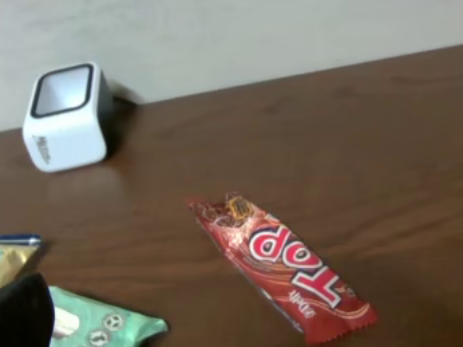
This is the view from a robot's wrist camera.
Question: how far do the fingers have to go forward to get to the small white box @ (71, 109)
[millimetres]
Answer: 376 mm.

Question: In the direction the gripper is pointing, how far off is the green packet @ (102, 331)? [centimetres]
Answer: 12.0 cm.

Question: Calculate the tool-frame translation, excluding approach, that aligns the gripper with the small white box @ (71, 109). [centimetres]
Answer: 20.7 cm left / 9.5 cm down.

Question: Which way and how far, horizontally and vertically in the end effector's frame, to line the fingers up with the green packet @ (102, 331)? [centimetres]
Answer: 9.5 cm left / 14.4 cm down.

